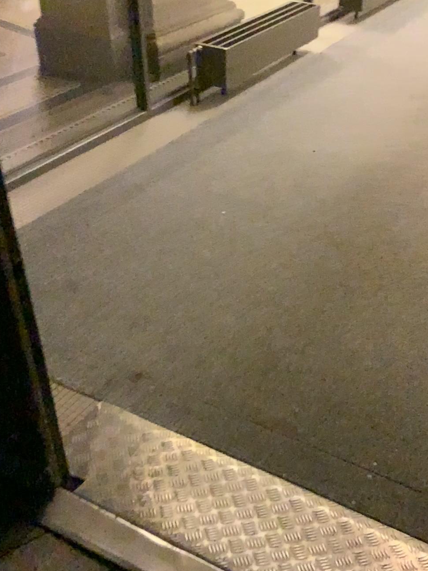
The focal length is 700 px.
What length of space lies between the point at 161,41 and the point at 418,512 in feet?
11.5

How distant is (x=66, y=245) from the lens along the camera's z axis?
2.67 meters

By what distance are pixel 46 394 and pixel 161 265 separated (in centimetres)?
100

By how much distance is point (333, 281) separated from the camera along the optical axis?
2415 millimetres

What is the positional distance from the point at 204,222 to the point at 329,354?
913 mm

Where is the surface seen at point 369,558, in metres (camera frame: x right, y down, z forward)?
(0.33, 0.59, 1.48)

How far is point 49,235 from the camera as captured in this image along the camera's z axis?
8.96 ft

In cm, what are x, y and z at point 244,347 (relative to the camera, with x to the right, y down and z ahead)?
(9, 19, 213)

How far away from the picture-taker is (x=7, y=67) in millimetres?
4517

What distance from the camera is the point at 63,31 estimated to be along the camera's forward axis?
433cm

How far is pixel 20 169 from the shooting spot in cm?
319

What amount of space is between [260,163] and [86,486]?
1.97 meters

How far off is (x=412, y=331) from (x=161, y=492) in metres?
0.98

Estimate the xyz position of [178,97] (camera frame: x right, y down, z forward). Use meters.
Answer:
(-0.20, -1.05, 3.95)

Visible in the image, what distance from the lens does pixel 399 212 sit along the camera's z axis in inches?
111

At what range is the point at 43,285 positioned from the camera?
8.04ft

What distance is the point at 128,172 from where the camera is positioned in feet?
10.4

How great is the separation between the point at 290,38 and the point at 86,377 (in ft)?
10.3
